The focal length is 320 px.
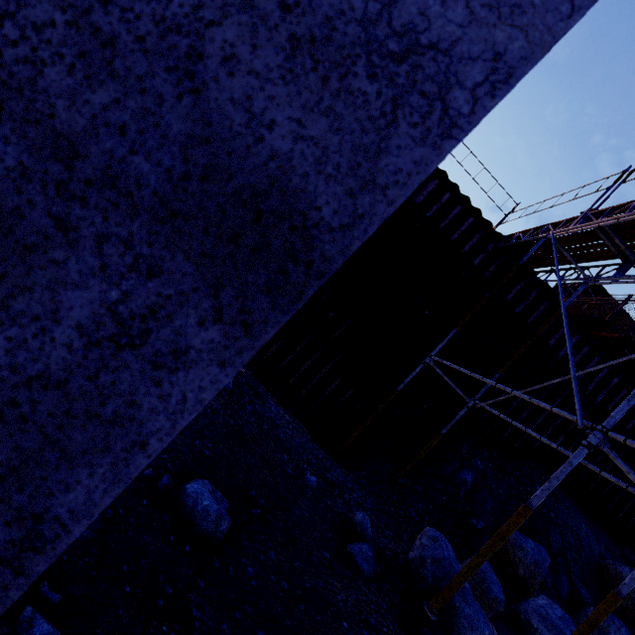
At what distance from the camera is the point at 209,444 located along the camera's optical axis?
3.73 meters

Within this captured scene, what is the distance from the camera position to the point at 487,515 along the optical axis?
7.94m

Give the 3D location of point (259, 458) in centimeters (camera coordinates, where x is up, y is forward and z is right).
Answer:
(-377, 848, -155)

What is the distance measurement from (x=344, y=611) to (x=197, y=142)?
371 centimetres

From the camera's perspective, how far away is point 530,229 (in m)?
8.30

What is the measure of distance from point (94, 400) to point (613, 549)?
1500 cm

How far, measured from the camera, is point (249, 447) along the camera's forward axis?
27.6ft

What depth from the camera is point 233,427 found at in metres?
8.32

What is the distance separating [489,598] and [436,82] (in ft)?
24.3

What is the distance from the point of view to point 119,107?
1.29 ft

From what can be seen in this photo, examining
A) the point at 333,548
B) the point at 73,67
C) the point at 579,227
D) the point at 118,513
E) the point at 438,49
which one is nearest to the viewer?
the point at 73,67

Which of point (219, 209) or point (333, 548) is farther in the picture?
point (333, 548)

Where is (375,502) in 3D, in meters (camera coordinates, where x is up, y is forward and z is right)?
(-3.80, 6.52, 1.19)

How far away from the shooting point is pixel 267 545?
10.0 feet

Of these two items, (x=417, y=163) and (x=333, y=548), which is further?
(x=333, y=548)

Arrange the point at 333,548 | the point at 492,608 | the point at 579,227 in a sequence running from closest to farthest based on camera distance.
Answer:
the point at 333,548 → the point at 492,608 → the point at 579,227

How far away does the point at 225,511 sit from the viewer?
2.79 metres

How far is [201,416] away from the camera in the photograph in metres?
8.12

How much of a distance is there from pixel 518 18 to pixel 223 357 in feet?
1.99

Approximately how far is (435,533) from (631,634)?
6.89m

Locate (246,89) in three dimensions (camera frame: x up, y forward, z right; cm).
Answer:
(29, 40, -9)

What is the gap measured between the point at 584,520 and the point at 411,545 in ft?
25.7

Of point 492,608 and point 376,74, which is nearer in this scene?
point 376,74
